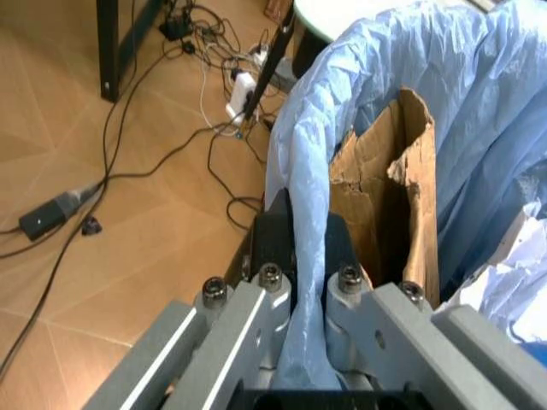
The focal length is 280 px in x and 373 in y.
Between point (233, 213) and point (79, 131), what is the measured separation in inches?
23.04

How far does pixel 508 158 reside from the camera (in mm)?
157

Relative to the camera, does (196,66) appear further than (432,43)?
Yes

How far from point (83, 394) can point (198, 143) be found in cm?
75.2

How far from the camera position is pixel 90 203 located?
2.842 ft

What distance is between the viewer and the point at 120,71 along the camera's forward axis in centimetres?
112.1

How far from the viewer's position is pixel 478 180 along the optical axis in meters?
0.17

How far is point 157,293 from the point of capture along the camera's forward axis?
0.83m

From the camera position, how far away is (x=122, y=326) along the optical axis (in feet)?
2.47

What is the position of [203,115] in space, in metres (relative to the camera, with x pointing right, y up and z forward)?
(-0.313, 0.314, 1.254)

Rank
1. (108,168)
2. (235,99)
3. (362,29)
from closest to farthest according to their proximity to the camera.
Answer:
1. (362,29)
2. (108,168)
3. (235,99)

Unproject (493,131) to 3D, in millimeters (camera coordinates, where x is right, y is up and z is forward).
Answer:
(125, 32, 156)

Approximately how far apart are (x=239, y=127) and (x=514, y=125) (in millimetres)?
1208

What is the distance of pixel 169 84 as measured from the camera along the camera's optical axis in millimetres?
1262

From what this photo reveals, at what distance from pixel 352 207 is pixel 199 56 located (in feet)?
4.89

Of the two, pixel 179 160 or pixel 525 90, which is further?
pixel 179 160

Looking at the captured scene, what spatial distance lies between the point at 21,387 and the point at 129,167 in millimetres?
550

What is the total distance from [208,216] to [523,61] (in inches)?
37.65

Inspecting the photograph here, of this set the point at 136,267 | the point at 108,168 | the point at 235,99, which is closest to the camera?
the point at 136,267

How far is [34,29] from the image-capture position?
1098mm

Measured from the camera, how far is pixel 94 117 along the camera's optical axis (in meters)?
1.02

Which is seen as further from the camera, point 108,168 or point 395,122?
point 108,168

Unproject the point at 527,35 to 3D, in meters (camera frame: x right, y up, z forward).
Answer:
(0.129, 0.065, 0.140)
